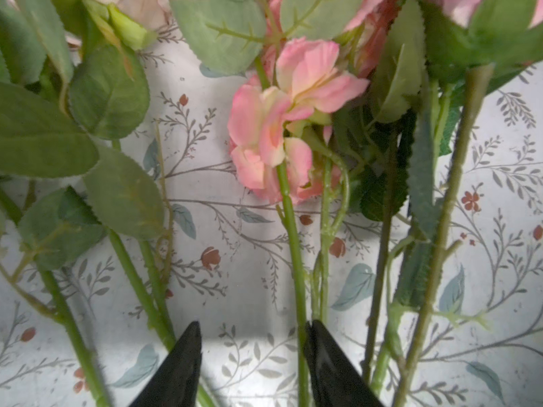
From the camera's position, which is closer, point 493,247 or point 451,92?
point 451,92

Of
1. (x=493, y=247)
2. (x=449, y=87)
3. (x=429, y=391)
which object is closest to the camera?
(x=449, y=87)

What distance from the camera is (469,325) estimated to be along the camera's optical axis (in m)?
0.148

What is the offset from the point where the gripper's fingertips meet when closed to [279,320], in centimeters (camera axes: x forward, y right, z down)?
(3.9, 1.2, 1.2)

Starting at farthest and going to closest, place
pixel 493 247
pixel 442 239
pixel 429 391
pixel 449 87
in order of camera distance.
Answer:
1. pixel 493 247
2. pixel 429 391
3. pixel 449 87
4. pixel 442 239

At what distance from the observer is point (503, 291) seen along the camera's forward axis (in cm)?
15.4

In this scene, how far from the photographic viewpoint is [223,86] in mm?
151

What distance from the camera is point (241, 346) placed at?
0.127 m

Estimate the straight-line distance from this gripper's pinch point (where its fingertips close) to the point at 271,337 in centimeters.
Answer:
4.3

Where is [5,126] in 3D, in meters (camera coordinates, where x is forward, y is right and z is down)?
(0.061, -0.079, -0.021)

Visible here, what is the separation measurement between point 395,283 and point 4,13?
262mm

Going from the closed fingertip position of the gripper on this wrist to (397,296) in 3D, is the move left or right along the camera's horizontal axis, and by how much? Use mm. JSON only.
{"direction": "right", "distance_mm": 60}

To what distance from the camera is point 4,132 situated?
61 mm

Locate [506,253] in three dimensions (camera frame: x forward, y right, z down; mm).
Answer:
(159, 150, 30)

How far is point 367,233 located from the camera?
5.83 inches

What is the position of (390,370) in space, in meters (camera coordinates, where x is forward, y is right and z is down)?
(0.137, 0.068, 0.090)

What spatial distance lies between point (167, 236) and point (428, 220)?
12.5cm

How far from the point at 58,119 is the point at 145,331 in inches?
4.16

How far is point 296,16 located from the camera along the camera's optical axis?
108 mm

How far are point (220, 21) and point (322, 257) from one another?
0.421ft

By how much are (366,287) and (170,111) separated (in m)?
0.161

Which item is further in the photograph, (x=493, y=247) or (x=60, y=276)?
(x=493, y=247)

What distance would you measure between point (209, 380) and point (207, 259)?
6.0 cm

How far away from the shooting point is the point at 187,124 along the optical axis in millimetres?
144

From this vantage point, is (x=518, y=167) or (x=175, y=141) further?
(x=518, y=167)

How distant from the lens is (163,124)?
14.1 centimetres

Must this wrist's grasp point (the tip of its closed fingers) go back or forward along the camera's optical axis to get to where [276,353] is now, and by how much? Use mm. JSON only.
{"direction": "forward", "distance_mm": 36}
